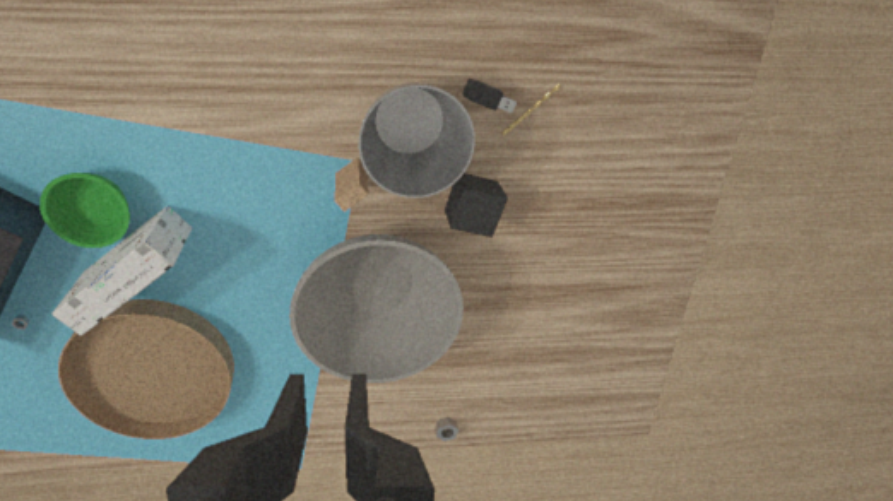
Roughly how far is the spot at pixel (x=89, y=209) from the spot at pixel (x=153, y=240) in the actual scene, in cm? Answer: roughly 7.2 centimeters
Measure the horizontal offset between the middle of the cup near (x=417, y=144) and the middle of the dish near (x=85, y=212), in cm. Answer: roughly 22.7 centimeters
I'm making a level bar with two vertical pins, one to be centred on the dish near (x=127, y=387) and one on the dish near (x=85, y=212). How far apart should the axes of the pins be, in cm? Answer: roughly 14.9 centimeters
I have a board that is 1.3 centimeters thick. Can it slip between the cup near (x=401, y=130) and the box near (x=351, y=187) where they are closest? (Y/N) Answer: N
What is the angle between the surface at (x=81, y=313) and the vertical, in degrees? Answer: roughly 90°
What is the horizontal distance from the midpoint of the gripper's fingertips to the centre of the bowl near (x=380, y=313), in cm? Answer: roughly 13.3 centimeters
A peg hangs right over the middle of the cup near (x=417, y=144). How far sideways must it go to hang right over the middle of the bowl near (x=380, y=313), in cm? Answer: roughly 13.4 centimeters
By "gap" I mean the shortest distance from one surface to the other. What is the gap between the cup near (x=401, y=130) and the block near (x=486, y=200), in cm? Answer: roughly 1.9 centimeters
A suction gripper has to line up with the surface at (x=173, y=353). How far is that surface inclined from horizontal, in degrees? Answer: roughly 0°
